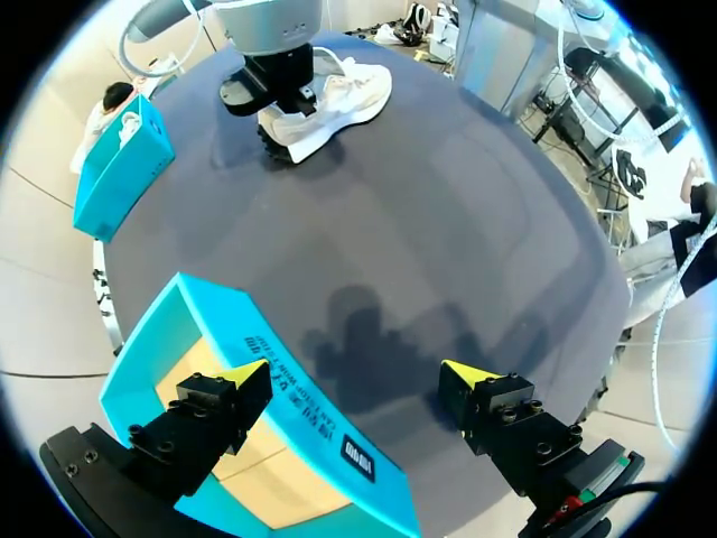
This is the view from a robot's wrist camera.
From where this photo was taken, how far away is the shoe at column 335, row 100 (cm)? ~29.1 cm
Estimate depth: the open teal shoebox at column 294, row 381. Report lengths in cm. ~23.9 cm
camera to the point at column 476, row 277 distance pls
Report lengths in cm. ~30.9 cm
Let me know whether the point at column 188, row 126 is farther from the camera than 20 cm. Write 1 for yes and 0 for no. 1
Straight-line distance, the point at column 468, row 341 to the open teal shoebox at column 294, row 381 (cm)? ~23.2 cm
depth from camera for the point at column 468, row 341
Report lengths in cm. ~29.2 cm
